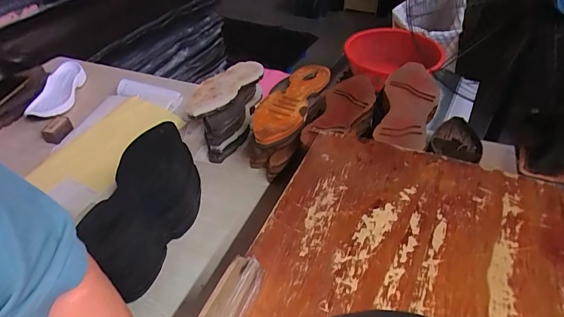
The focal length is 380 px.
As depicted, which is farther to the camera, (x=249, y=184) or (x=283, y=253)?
(x=249, y=184)

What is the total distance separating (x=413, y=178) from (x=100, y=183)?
83.3cm

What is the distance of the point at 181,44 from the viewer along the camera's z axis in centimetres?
201.0

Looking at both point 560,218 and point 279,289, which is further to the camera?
point 560,218

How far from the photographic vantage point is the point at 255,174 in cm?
86.5

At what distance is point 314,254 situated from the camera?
46.1 centimetres

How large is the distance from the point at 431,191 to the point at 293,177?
0.631 feet

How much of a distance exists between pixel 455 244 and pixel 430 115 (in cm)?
34.0

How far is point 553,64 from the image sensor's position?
1.025m

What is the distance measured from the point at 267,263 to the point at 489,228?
278 mm

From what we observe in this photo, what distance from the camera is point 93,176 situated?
1023mm

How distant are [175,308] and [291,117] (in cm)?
40.6

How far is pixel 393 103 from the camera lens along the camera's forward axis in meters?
0.788

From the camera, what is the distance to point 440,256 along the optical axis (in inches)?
17.69

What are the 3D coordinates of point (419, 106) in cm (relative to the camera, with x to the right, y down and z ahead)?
(27.6, -10.6, 77.0)

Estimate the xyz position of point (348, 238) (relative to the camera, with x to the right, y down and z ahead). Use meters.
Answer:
(0.081, 0.097, 0.468)

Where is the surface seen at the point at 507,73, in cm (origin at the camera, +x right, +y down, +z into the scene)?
(64.9, -24.4, 109.7)

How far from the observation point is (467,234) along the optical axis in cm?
47.1

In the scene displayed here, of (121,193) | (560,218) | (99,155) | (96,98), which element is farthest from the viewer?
(96,98)

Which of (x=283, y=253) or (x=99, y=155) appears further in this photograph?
(x=99, y=155)

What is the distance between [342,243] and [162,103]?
0.783 metres

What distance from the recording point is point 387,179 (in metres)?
0.537

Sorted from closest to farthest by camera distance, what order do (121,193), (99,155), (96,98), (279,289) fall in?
(279,289)
(121,193)
(99,155)
(96,98)
